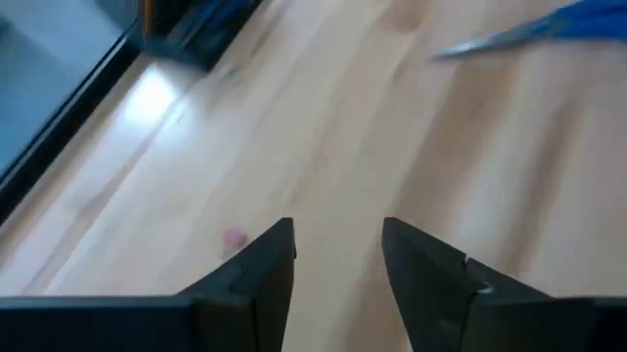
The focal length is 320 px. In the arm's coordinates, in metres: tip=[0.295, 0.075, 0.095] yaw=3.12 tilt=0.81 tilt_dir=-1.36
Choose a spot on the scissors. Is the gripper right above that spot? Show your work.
Scissors: at (591, 20)
Going straight down, the gripper lands at: (370, 277)
Error right in the picture ≈ 0.173 m
Error up in the picture ≈ 0.174 m
Picture right, in the arm's axes = (cos(yaw), sin(yaw)) = (cos(3.12), sin(3.12)) = (-1.000, 0.022)
Picture up, in the arm's axes = (-sin(yaw), cos(yaw)) = (-0.022, -1.000)
Move = error right × picture right + error up × picture up = 0.173 × (-1.000, 0.022) + 0.174 × (-0.022, -1.000) = (-0.177, -0.170) m
New position = tip + move = (0.295, 0.075) + (-0.177, -0.170) = (0.118, -0.095) m
Length of the move = √((-0.177)² + (-0.170)²) = 0.245 m
Lined up (within 0.02 m)? 0.245 ≥ 0.02, so no
